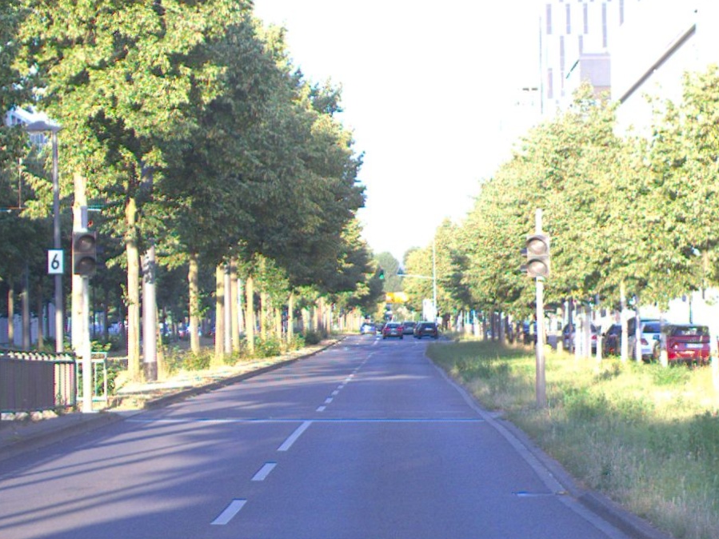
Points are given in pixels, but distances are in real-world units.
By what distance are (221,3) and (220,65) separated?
1179 mm

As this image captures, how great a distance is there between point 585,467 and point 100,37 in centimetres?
2482

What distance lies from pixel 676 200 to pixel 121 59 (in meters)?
10.8

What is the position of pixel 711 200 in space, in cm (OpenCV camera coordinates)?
(651, -127, 5063)

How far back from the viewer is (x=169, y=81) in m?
49.3

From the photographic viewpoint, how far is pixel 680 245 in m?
51.4

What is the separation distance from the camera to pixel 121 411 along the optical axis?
41810 millimetres

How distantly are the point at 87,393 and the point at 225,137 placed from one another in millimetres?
19285

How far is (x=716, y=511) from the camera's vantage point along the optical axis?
1938cm

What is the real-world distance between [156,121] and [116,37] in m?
1.94

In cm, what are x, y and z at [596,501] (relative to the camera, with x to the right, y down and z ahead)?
(208, 203, 2405)

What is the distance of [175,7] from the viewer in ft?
161

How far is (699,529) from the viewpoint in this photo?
60.8 feet

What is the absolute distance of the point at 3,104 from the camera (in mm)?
31071

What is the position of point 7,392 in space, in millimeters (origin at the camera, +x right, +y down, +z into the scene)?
(-4409, 1528, 34376)

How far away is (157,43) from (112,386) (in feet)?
22.5

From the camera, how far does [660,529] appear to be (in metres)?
19.5

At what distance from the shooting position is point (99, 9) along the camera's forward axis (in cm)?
4950
